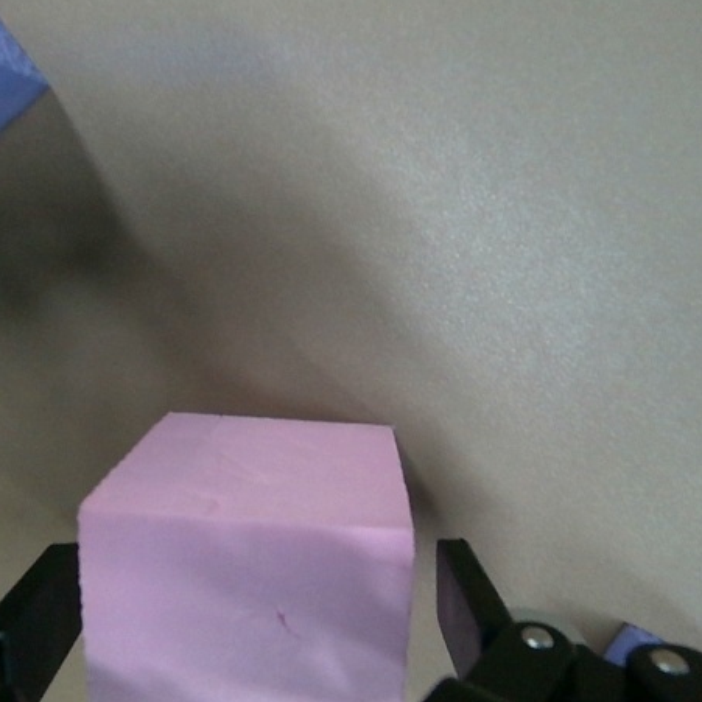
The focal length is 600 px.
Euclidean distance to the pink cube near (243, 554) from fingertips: 6.1 cm.
